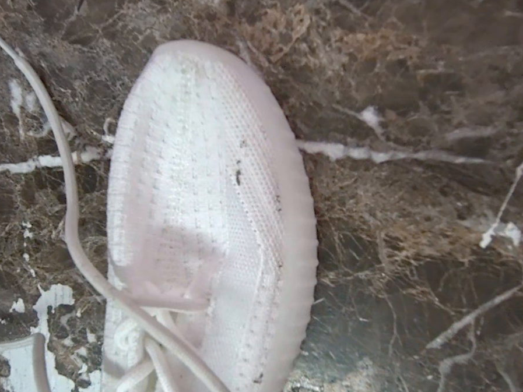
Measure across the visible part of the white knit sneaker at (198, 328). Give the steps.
Actual size ≈ 8.1 cm
Edge pixels: (106, 311), (298, 348)
Apparent size = √((298 − 106)² + (348 − 311)²) = 196 px
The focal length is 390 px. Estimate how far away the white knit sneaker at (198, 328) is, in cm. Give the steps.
Depth = focal length × actual size / apparent size = 390 × 8.1 / 196 = 16.1 cm
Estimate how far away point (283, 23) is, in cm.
16.5
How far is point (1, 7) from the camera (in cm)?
19.6
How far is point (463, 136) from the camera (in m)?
0.15
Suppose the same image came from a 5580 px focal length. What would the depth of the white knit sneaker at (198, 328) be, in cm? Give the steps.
Depth = focal length × actual size / apparent size = 5580 × 8.1 / 196 = 230.6 cm
